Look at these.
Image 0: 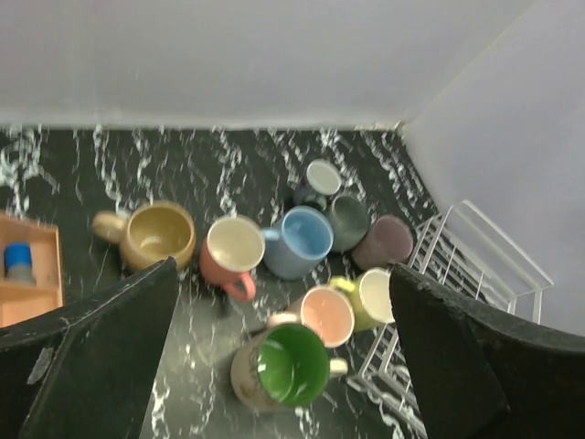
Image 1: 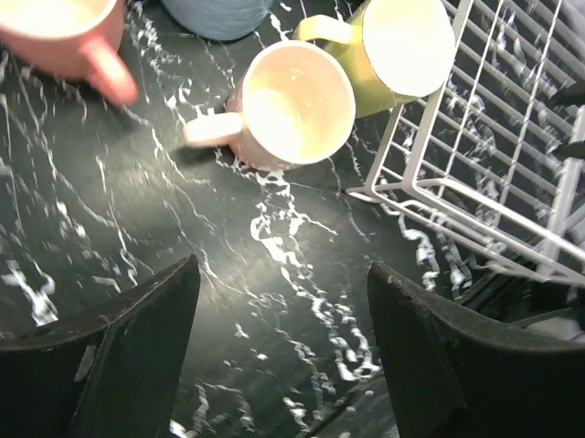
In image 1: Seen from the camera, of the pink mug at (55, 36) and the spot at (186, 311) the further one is the pink mug at (55, 36).
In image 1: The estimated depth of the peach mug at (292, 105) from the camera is 29.8 centimeters.
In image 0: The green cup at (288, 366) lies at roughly 53.7 centimeters from the camera.
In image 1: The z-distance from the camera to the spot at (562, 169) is 48.9 centimeters.
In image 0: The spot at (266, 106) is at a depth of 74.0 centimeters.
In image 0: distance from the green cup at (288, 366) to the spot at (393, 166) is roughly 56.4 centimeters
